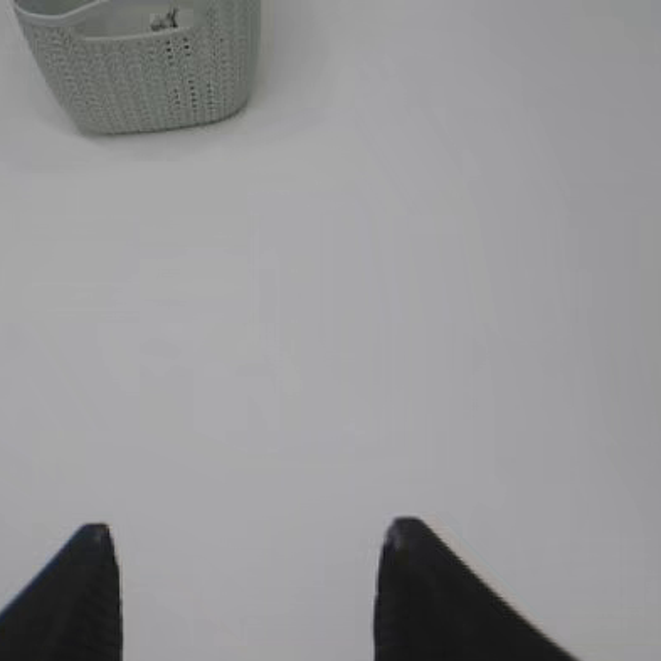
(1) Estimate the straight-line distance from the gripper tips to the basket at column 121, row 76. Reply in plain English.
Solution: The Euclidean distance from the gripper fingertips to the basket at column 121, row 76 is 44.4 cm.
